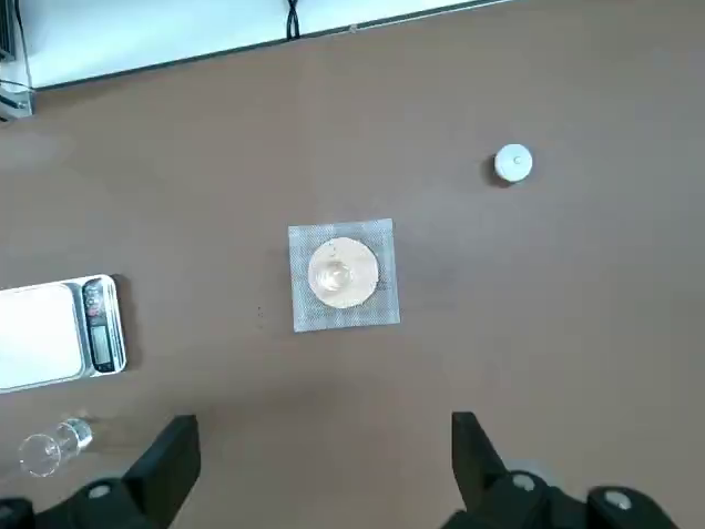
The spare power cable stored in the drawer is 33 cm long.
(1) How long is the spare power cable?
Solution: 33 cm long
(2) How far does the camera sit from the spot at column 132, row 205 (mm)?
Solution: 653
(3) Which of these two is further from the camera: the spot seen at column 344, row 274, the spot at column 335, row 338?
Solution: spot at column 335, row 338
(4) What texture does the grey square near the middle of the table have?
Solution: It has a fine woven mesh texture.
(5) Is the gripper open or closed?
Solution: The gripper is open.
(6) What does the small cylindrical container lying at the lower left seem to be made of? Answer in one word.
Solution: Glass
